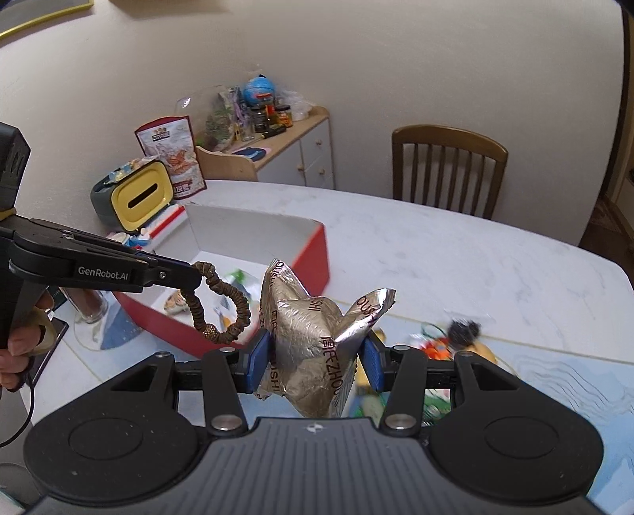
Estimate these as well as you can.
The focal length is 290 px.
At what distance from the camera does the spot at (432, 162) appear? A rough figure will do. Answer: The estimated depth of the spot at (432, 162) from the camera is 105 cm.
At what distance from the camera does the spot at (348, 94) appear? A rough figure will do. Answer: The estimated depth of the spot at (348, 94) from the camera is 107 cm.
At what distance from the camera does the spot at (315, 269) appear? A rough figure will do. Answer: The estimated depth of the spot at (315, 269) from the camera is 40 cm.
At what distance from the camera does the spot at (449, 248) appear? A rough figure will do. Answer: The estimated depth of the spot at (449, 248) from the camera is 50 cm.
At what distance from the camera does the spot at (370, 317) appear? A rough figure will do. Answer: The estimated depth of the spot at (370, 317) from the camera is 12 cm.
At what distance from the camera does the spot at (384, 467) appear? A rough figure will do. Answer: The estimated depth of the spot at (384, 467) from the camera is 4 cm.
